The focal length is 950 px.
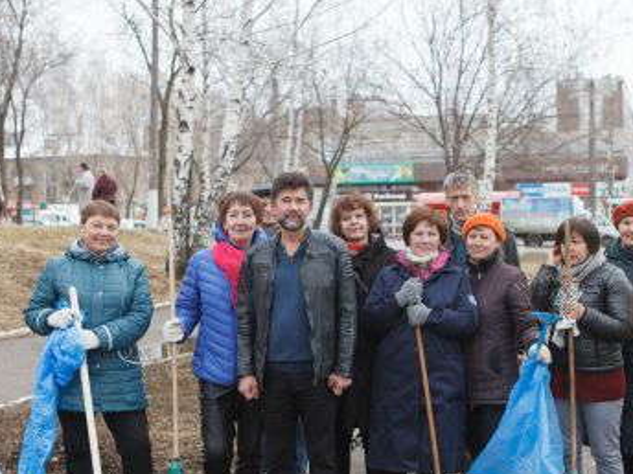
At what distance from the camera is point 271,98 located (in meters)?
32.9

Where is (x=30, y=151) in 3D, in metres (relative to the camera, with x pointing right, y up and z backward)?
(-19.47, 5.85, -66.92)

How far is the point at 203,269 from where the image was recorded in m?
5.11

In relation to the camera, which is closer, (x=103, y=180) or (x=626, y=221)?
(x=626, y=221)

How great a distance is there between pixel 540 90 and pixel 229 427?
83.8ft

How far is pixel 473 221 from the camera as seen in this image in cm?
498

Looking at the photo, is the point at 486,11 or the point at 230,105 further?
the point at 486,11

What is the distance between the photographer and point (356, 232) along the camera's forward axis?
5183 mm

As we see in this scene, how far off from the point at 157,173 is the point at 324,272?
25.9 m

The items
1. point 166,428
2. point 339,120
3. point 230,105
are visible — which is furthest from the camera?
point 339,120

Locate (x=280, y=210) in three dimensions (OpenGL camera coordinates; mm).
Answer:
(-178, 134, -4822)

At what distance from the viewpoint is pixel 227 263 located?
5128mm

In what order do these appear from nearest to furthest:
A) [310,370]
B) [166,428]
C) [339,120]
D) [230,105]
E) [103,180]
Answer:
[310,370] → [166,428] → [230,105] → [103,180] → [339,120]

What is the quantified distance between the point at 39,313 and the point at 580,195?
185ft

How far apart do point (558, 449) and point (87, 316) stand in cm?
245

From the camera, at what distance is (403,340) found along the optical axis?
4.86 m

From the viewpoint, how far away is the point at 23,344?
1277cm

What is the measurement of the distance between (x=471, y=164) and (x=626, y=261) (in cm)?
3042

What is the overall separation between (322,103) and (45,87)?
13.6 metres

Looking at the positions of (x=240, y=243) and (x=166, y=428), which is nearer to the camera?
(x=240, y=243)

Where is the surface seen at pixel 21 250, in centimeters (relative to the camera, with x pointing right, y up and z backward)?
(-551, -26, -1835)

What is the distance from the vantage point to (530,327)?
4.82m

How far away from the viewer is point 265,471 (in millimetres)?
5430
